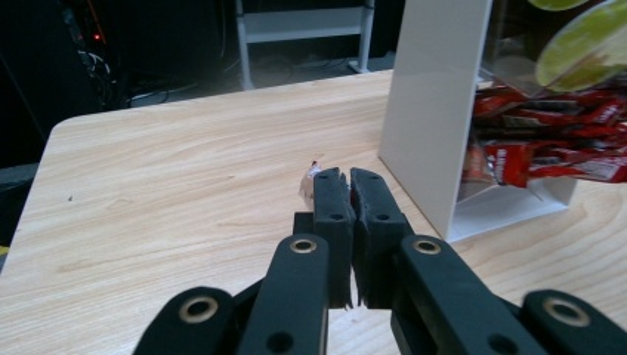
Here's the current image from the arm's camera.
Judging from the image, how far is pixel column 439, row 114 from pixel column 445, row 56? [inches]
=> 1.6 inches
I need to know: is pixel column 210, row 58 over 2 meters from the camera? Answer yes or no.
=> no
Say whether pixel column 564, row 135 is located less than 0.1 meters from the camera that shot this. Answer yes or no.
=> no
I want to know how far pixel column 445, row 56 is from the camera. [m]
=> 0.223 meters
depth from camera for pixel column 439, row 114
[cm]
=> 24.0 centimeters
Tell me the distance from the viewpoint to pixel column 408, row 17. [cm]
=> 25.3 centimeters
